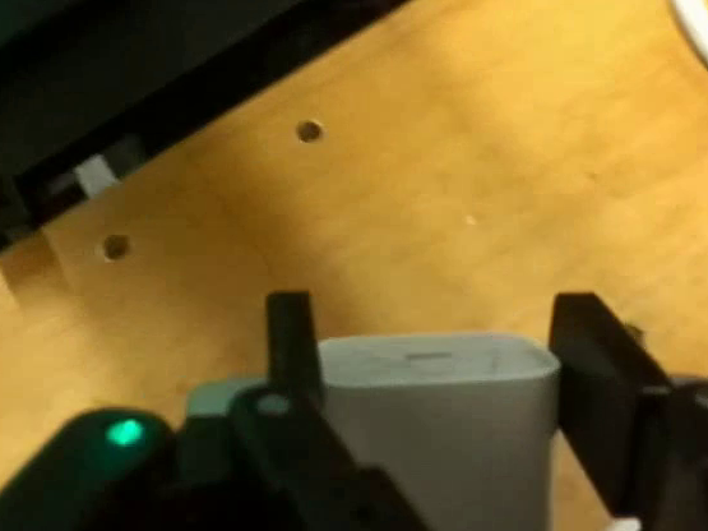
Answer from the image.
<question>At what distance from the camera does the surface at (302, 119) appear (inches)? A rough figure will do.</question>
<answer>About 14 in.</answer>
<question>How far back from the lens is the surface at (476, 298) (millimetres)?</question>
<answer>About 317 mm.</answer>
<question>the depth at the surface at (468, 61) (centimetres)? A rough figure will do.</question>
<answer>About 36 cm.</answer>
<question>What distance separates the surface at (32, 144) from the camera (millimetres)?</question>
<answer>About 350 mm.</answer>
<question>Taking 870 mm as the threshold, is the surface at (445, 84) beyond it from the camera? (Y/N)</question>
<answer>N.</answer>
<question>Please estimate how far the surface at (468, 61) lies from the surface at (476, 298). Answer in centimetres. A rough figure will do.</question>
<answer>About 10 cm.</answer>
